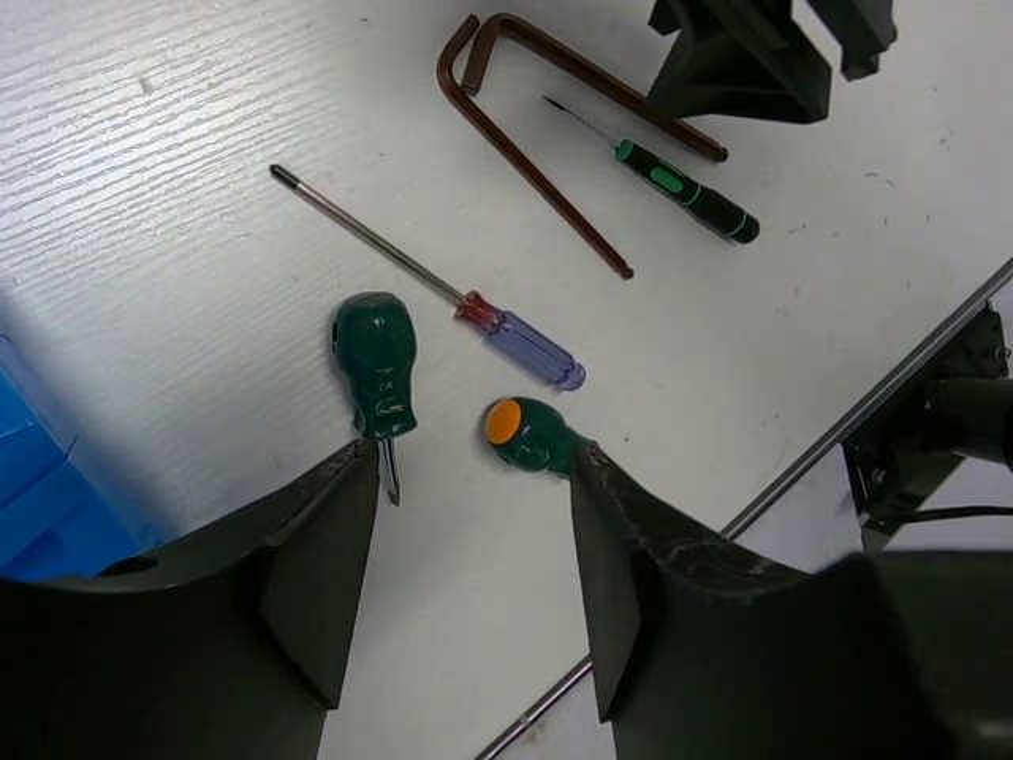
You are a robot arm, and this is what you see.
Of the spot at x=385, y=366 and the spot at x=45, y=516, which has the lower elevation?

the spot at x=385, y=366

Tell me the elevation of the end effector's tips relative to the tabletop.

139 millimetres

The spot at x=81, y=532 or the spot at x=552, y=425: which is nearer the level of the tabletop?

the spot at x=552, y=425

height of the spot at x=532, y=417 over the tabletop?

25 millimetres

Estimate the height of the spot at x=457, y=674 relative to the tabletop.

0 millimetres

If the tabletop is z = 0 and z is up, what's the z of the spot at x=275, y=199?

0 millimetres

